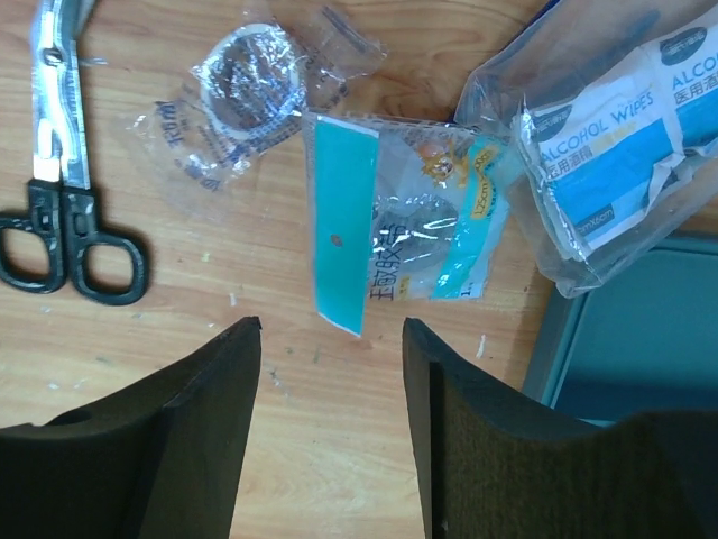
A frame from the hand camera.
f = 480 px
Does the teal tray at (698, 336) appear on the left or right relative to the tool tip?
Right.
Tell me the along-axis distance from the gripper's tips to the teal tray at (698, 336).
Approximately 3 centimetres.
